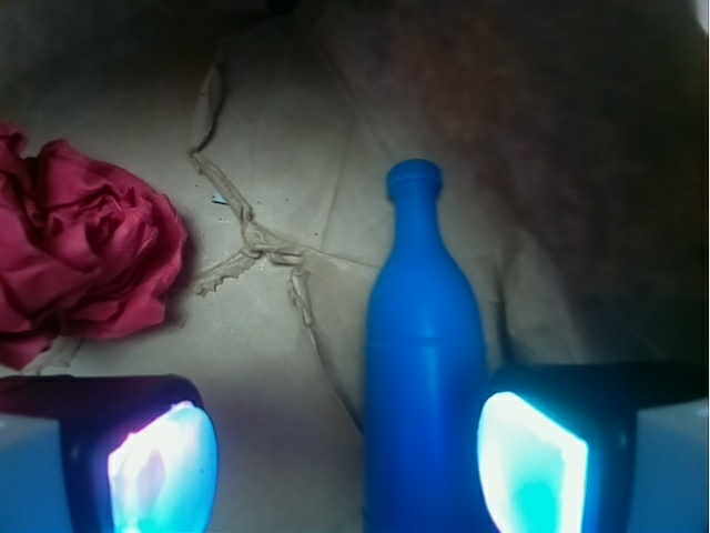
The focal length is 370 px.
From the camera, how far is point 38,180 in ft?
0.284

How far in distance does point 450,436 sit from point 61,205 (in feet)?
0.370

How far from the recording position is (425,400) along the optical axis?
0.295 feet

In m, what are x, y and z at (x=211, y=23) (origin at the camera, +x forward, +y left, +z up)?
(0.117, 0.042, 0.083)

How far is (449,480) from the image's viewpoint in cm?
8.5

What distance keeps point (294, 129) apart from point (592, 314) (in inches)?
4.30

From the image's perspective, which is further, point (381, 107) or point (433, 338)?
point (381, 107)

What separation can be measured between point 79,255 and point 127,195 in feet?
0.086

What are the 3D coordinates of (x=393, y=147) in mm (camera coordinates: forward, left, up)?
(125, -19, 43)

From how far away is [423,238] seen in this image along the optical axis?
0.106 meters

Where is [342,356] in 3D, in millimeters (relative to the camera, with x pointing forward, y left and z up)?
(117, -1, -27)

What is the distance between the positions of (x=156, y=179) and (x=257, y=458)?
0.093 m

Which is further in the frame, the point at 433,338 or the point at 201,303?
the point at 201,303

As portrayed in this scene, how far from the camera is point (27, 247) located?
64mm

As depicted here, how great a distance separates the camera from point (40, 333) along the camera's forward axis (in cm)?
7.7

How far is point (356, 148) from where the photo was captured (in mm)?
125

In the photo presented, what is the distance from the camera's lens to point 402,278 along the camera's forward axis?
0.334 ft

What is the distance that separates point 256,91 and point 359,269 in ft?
0.226

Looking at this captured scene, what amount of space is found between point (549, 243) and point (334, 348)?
0.073m

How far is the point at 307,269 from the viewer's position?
0.119 metres

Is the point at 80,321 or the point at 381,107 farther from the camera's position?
the point at 381,107
